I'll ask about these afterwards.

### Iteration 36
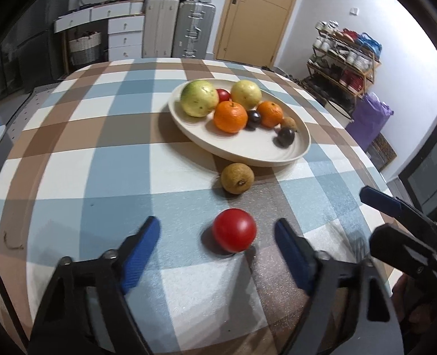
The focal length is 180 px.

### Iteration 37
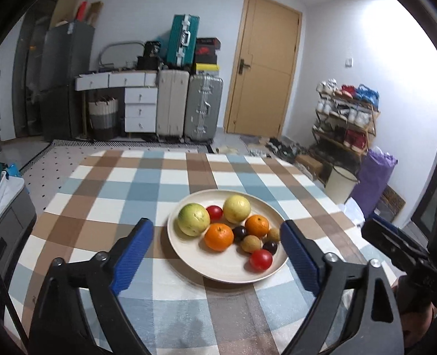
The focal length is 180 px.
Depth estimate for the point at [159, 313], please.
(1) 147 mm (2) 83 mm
1

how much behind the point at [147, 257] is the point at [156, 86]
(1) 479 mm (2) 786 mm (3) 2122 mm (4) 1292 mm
4

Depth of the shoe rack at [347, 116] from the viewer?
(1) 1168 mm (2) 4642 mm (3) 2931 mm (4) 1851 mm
1

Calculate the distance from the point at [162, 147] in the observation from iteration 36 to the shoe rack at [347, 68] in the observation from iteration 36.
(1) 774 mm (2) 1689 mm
2

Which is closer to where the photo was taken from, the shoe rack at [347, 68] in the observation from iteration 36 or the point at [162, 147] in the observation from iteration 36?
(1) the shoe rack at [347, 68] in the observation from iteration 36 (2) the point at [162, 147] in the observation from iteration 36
2

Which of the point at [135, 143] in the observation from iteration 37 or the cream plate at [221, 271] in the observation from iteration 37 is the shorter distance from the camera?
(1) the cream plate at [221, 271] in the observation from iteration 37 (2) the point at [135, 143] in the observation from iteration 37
1

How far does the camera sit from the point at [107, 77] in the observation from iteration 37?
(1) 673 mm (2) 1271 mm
2

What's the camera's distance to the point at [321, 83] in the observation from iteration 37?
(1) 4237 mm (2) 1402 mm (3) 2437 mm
2

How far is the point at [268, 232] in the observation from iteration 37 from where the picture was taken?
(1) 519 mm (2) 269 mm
2

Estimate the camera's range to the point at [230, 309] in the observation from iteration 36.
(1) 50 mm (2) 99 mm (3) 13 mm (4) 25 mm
2

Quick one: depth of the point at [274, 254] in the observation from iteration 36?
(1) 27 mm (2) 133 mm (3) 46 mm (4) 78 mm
2

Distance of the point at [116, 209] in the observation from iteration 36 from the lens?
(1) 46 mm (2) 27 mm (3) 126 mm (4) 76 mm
3

